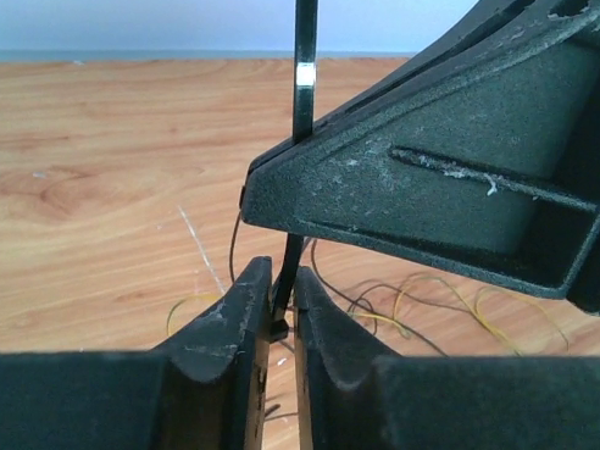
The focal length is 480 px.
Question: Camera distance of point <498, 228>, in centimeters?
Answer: 12.1 cm.

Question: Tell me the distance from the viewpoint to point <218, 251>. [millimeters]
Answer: Approximately 447 mm.

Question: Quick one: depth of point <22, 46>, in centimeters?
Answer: About 46.2 cm from the camera.

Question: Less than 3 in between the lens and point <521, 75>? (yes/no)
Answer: No.

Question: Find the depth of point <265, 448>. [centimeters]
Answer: Its depth is about 38.4 cm.

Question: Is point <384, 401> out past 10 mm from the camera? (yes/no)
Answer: Yes.

